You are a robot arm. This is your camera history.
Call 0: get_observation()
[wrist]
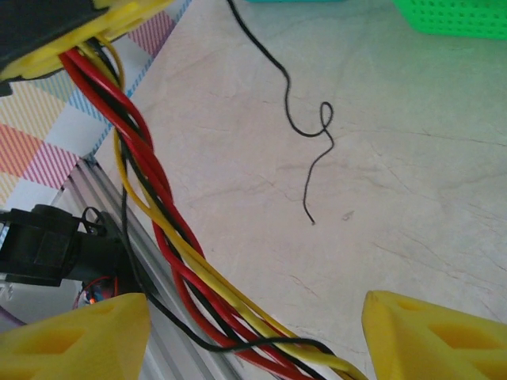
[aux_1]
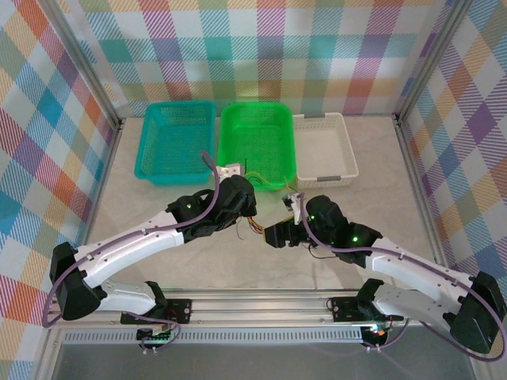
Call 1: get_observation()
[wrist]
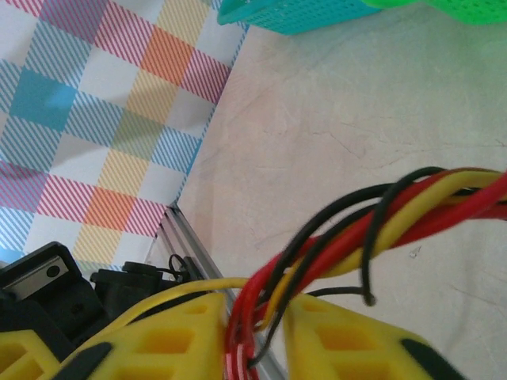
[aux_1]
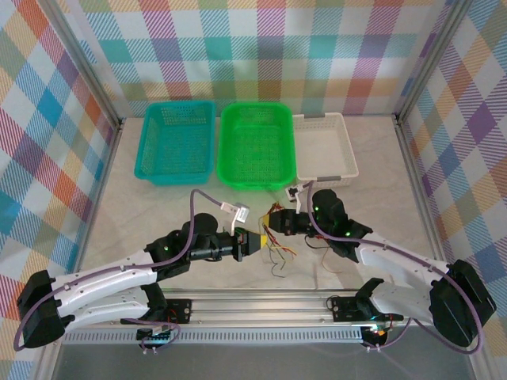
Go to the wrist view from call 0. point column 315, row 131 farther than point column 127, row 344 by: 23.7 cm
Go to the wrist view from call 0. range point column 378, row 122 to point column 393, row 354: 24.2 cm
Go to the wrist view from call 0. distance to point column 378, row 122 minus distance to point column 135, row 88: -33.0 cm
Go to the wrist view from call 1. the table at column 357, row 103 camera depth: 32.2 cm
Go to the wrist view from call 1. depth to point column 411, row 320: 21.8 cm
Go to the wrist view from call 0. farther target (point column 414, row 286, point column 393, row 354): Point column 414, row 286
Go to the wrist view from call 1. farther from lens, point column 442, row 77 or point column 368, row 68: Point column 368, row 68
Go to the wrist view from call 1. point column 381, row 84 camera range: 30.3 cm
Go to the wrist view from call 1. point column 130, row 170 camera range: 67.2 cm
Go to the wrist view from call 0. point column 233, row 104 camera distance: 41.1 cm
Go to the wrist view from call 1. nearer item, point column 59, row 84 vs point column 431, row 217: Point column 431, row 217
